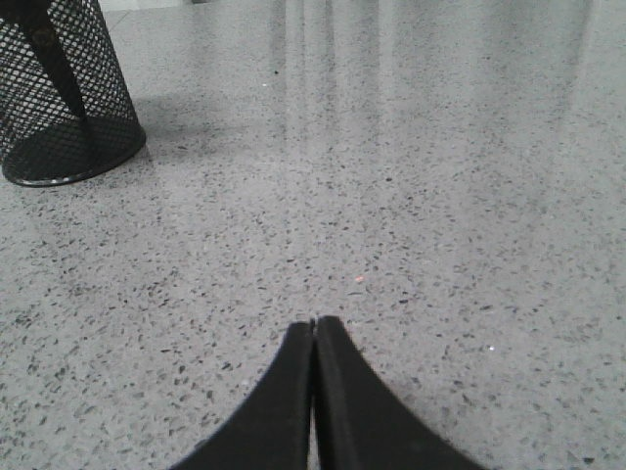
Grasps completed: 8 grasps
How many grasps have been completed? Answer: 8 grasps have been completed.
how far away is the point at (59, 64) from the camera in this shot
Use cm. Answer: 25.0
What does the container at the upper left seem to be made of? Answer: It seems to be made of black wire mesh, probably metal.
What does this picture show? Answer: It shows a speckled grey surface with a black mesh container at the upper left and dark gripper fingers at the bottom.
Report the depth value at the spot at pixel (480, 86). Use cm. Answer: 31.8
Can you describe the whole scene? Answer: A pale grey, speckled surface fills most of the view. A black mesh container stands on it at the upper left, and two dark gripper fingers, close together, reach in from the bottom edge. The rest of the surface is mostly empty.
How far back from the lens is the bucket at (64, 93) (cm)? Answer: 26.0
